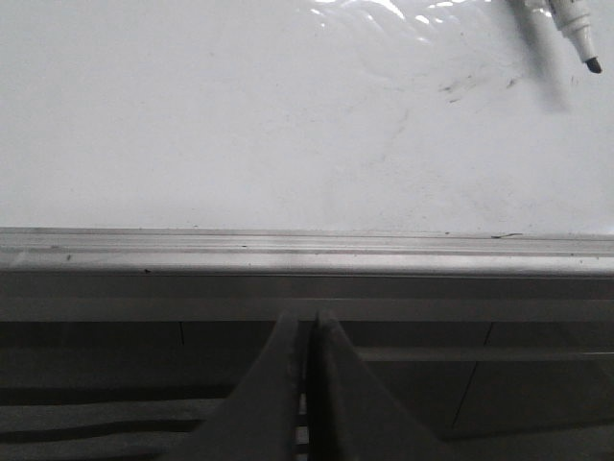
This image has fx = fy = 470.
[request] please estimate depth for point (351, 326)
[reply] 23.1 centimetres
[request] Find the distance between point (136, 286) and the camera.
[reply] 20.6 centimetres
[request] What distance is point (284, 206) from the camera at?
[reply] 21.8 centimetres
